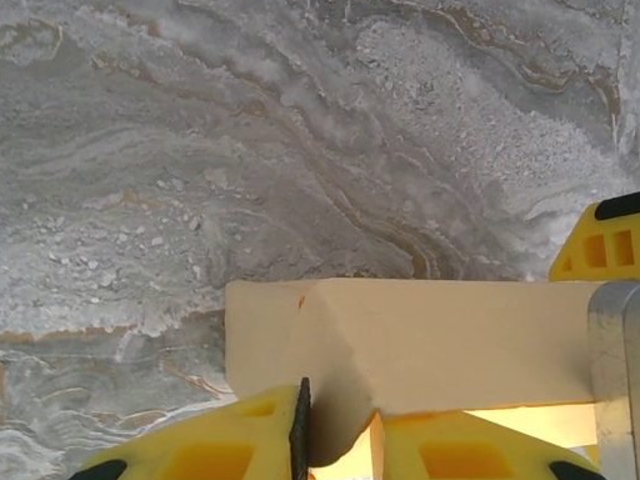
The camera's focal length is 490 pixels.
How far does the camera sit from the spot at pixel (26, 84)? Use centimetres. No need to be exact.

18

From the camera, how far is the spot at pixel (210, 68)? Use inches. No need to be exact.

8

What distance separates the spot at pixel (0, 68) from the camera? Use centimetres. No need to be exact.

18

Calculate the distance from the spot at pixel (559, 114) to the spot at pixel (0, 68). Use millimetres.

262

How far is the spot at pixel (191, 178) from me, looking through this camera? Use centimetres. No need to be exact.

20

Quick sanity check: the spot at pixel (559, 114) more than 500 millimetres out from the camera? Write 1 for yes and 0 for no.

0

